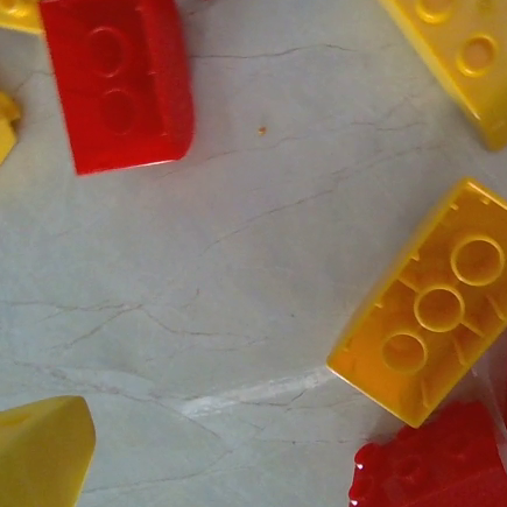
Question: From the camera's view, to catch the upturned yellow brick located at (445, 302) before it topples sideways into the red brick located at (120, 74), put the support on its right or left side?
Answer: Left.

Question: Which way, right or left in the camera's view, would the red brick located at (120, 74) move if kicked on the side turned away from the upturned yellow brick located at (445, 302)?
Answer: Right.

